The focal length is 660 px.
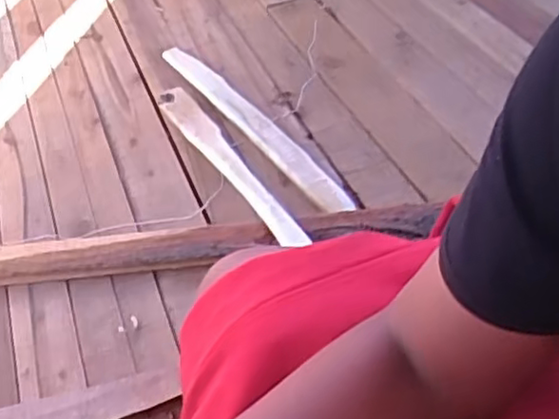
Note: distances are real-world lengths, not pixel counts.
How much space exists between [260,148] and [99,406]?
428 mm

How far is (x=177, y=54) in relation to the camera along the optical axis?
110.1 cm

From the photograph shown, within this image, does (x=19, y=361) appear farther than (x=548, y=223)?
Yes

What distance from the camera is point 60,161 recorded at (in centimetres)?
92.9

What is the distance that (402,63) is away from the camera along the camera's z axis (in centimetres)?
107.1

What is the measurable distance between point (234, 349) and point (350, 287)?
0.104m

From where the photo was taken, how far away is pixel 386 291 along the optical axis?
0.524 m

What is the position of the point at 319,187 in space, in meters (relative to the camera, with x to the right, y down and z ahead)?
(0.052, -0.029, 0.869)

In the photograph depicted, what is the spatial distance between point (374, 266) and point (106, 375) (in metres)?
0.330

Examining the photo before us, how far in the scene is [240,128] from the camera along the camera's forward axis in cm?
95.3

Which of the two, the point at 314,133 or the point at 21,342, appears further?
the point at 314,133

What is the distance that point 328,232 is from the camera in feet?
2.587

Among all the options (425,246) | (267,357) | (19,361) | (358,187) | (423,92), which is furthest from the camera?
(423,92)

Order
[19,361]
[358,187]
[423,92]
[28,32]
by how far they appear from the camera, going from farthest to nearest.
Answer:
[28,32] > [423,92] > [358,187] > [19,361]

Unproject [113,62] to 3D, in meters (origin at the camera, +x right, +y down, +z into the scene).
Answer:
(-0.282, -0.251, 1.106)

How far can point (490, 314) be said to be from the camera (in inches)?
14.19

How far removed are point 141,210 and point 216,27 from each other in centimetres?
45.3

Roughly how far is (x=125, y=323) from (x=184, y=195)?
0.721 feet

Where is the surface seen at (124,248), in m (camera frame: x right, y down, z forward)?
(-0.187, 0.047, 0.783)

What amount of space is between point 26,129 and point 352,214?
1.716 ft

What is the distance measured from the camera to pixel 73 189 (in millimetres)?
888

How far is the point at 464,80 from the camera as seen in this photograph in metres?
1.054

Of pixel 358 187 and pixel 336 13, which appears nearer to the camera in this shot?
pixel 358 187
